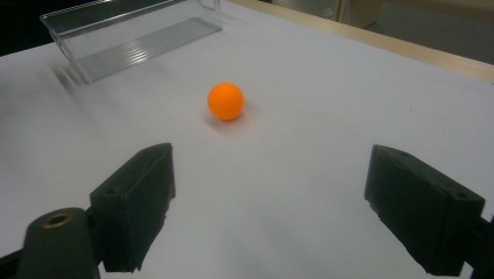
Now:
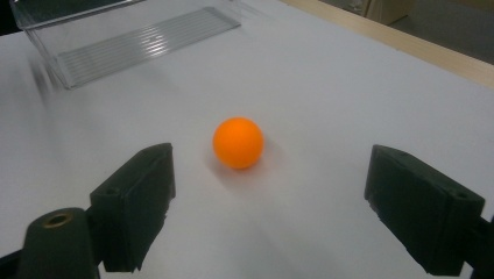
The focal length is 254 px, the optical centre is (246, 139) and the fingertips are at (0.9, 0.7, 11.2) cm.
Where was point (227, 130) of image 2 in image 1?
[218, 90]
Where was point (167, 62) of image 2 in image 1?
[166, 58]
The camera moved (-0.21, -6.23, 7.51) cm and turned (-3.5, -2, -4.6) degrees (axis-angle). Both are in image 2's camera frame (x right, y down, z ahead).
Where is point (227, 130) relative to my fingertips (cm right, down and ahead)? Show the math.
Match in image 1: (218, 90)
Lens distortion: small
Corrected for the turn = (218, 90) rotated by (3.5, 2, 4.6) degrees = (231, 72)
Disparity in y = 72 − 130 = -58 px
Pixels from centre = 72 − 139 = -67 px
Depth = (focal length × move down − pixels from centre × move ahead) ÷ disparity = (254 × (-6.23) − (-67) × 7.51) ÷ (-58) = (-1582.42 − (-503.17)) ÷ (-58) = -1079.25 ÷ (-58) = 18.6 cm
Right of the camera = (x − centre x) × depth ÷ focal length = (227 − 246) × 18.6 ÷ 254 = -1.4 cm
Down from the camera = (y − centre y) × depth ÷ focal length = (130 − 139) × 18.6 ÷ 254 = -0.7 cm
From the fingertips = (right, down, depth) − fingertips = (-1.4, -0.7, 18.6) − (0.9, 0.7, 11.2) = (-2.3, -1.4, 7.4) cm
Between the fingers? no
